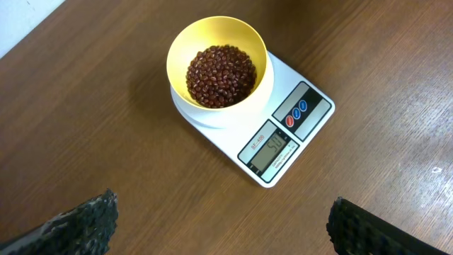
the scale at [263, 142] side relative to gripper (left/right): right
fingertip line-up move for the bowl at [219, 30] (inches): left 0.4 / up 2.1
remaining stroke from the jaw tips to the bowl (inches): 9.9
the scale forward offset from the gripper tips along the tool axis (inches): 7.8
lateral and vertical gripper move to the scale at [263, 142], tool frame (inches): right 1.9 / down 3.2
